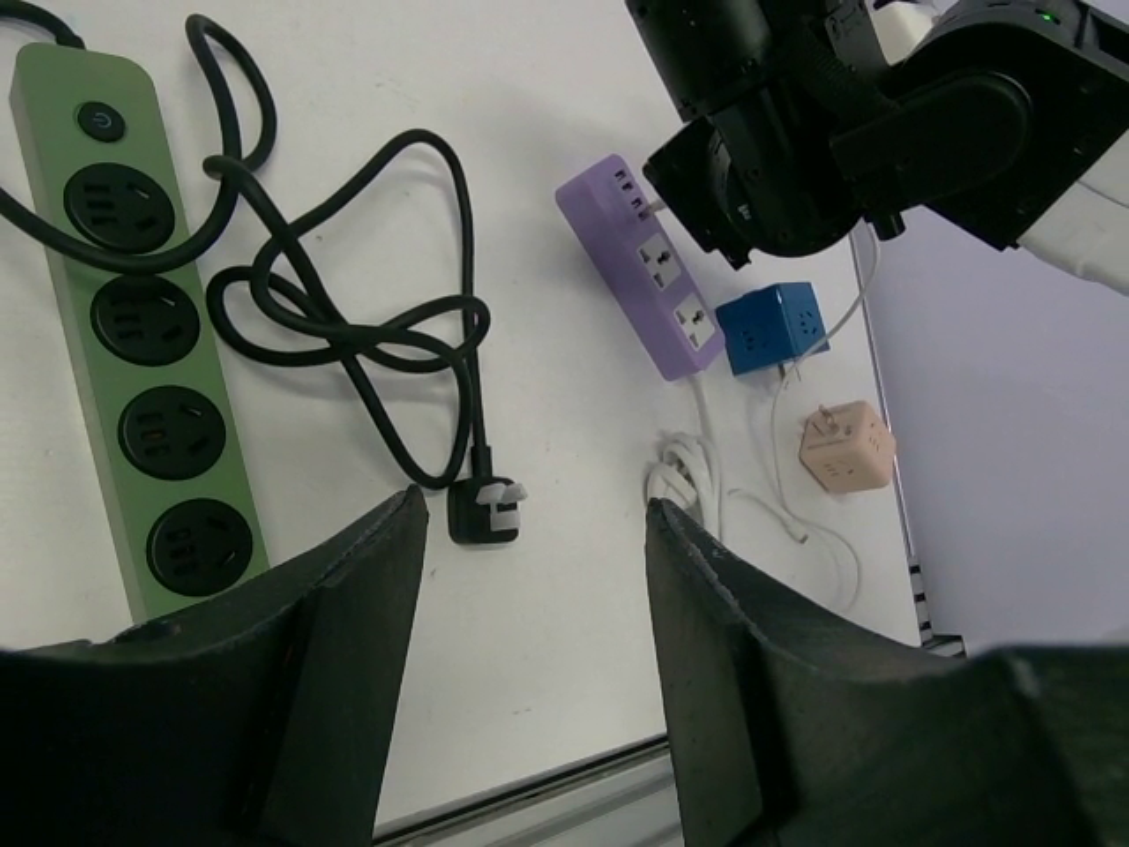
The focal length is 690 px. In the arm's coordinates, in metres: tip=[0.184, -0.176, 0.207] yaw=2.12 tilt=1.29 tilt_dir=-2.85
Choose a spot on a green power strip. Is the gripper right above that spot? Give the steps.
Green power strip: at (89, 113)
Where the gripper would land: (236, 572)
Gap right in the picture ≈ -0.090 m
Gap up in the picture ≈ 0.165 m
Picture right, in the arm's axes = (cos(yaw), sin(yaw)) = (cos(2.12), sin(2.12)) = (-0.522, 0.853)
Picture up, in the arm's axes = (-sin(yaw), cos(yaw)) = (-0.853, -0.522)
Move = gap right × picture right + gap up × picture up = -0.090 × (-0.522, 0.853) + 0.165 × (-0.853, -0.522) = (-0.094, -0.163) m
New position = tip + move = (0.184, -0.176) + (-0.094, -0.163) = (0.090, -0.339) m
Distance to move = √((-0.094)² + (-0.163)²) = 0.188 m
Lined up (within 0.02 m)? 0.188 ≥ 0.02, so no
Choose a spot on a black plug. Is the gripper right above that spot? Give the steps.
Black plug: at (484, 516)
Where the gripper would land: (236, 572)
Gap right in the picture ≈ 0.112 m
Gap up in the picture ≈ 0.038 m
Picture right, in the arm's axes = (cos(yaw), sin(yaw)) = (cos(2.12), sin(2.12)) = (-0.522, 0.853)
Picture up, in the arm's axes = (-sin(yaw), cos(yaw)) = (-0.853, -0.522)
Move = gap right × picture right + gap up × picture up = 0.112 × (-0.522, 0.853) + 0.038 × (-0.853, -0.522) = (-0.091, 0.076) m
New position = tip + move = (0.184, -0.176) + (-0.091, 0.076) = (0.093, -0.100) m
Distance to move = √((-0.091)² + 0.076²) = 0.119 m
Lined up (within 0.02 m)? 0.119 ≥ 0.02, so no
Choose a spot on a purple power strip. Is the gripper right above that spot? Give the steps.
Purple power strip: at (625, 239)
Where the gripper would land: (236, 572)
Gap right in the picture ≈ 0.200 m
Gap up in the picture ≈ 0.233 m
Picture right, in the arm's axes = (cos(yaw), sin(yaw)) = (cos(2.12), sin(2.12)) = (-0.522, 0.853)
Picture up, in the arm's axes = (-sin(yaw), cos(yaw)) = (-0.853, -0.522)
Move = gap right × picture right + gap up × picture up = 0.200 × (-0.522, 0.853) + 0.233 × (-0.853, -0.522) = (-0.303, 0.049) m
New position = tip + move = (0.184, -0.176) + (-0.303, 0.049) = (-0.119, -0.127) m
Distance to move = √((-0.303)² + 0.049²) = 0.307 m
Lined up (within 0.02 m)? 0.307 ≥ 0.02, so no
